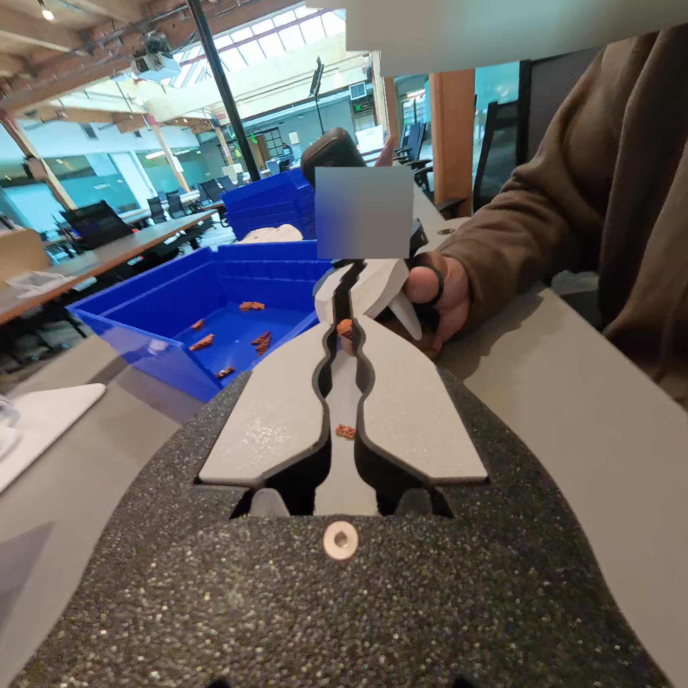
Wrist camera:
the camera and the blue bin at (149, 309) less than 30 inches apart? yes
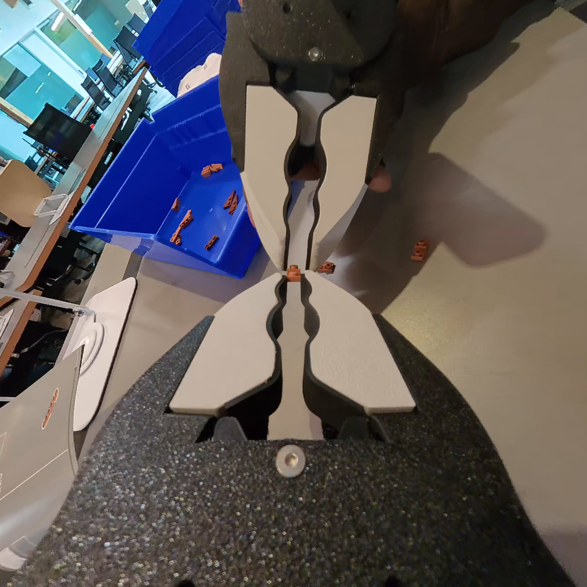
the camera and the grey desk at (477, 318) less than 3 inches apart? no
